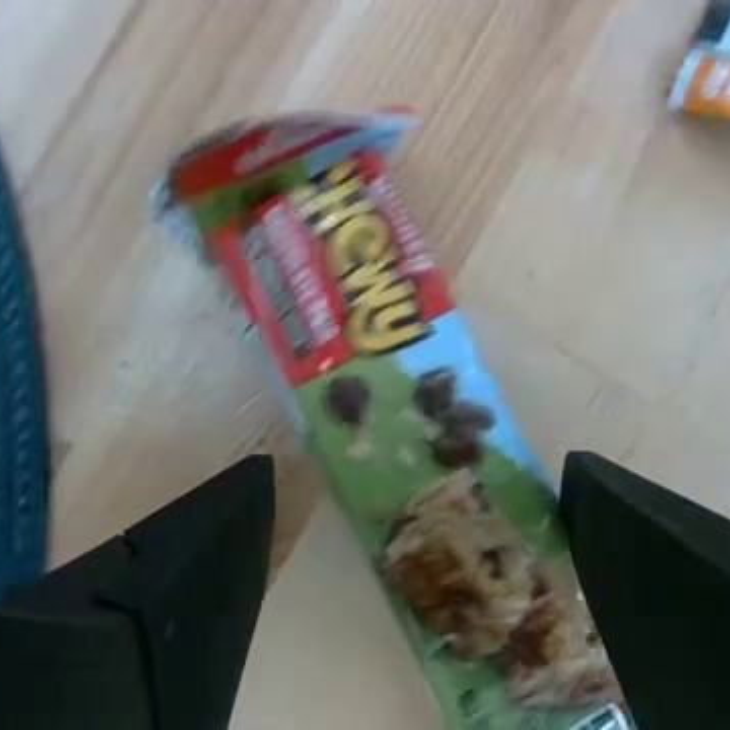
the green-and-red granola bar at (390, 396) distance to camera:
10 centimeters.
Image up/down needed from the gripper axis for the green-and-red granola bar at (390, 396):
Up.
